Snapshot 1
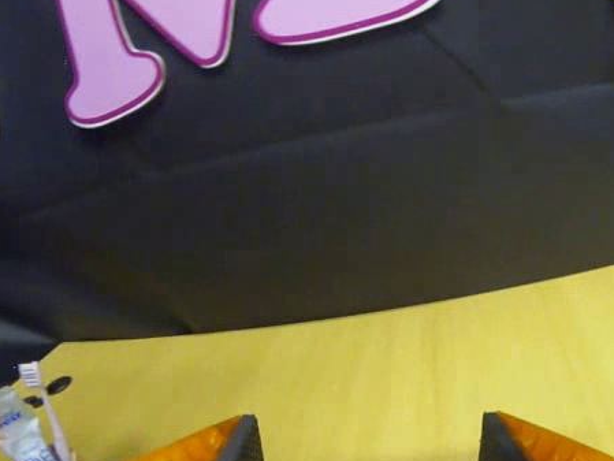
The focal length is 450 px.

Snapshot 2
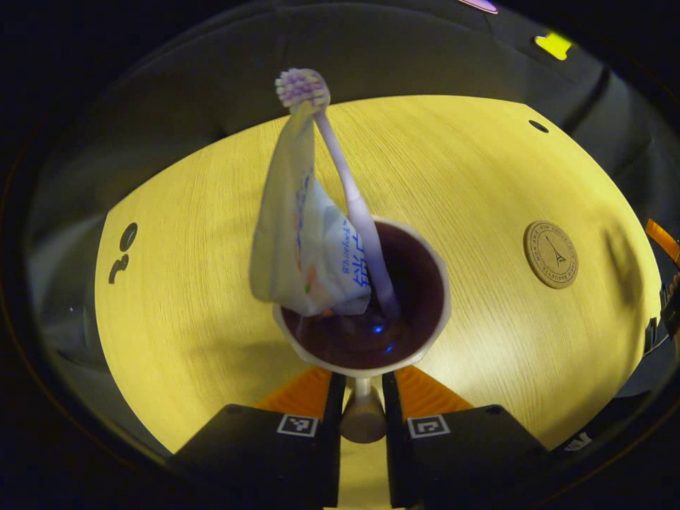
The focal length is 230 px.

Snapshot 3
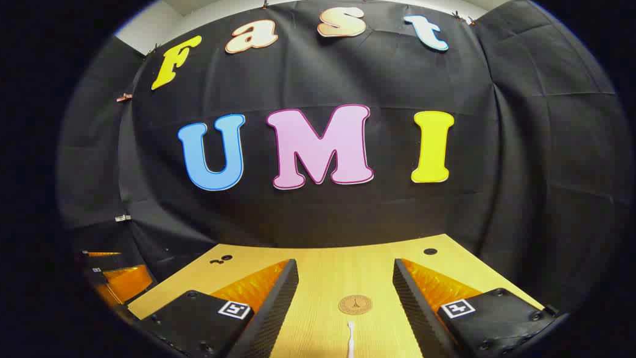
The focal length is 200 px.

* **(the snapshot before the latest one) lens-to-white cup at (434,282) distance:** 4.0 in
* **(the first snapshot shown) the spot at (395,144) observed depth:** 14.1 in
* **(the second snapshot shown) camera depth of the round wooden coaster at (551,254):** 6.8 in
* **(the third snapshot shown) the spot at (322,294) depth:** 17.9 in
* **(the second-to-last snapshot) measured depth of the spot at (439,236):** 8.0 in
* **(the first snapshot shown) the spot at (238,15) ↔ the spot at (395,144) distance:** 7.1 in
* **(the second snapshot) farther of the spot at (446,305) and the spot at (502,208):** the spot at (502,208)
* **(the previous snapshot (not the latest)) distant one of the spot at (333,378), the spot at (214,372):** the spot at (214,372)
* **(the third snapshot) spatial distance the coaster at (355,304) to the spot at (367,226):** 14.6 in
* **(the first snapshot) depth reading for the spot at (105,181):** 16.6 in
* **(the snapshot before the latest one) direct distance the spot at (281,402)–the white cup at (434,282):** 3.9 in
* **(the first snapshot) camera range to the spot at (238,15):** 12.5 in
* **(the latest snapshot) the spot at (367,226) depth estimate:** 28.3 in
